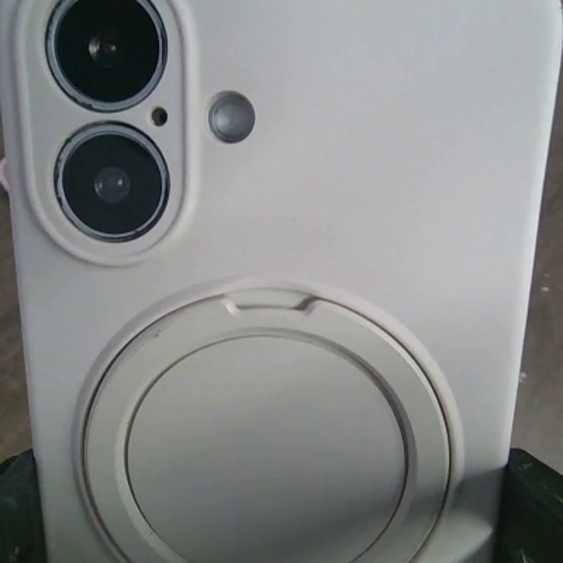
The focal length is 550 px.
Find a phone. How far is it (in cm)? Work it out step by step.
Position in the image: (277, 148)
Edges: (19, 281), (529, 281)
Size in pixels = 529 − 19 = 510 px
True size ≈ 7.3 cm
Depth = focal length × true size ÷ size in pixels = 550 × 7.3 ÷ 510 = 7.9 cm
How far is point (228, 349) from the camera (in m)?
0.078
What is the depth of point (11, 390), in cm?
28.7
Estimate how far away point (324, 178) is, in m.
0.075
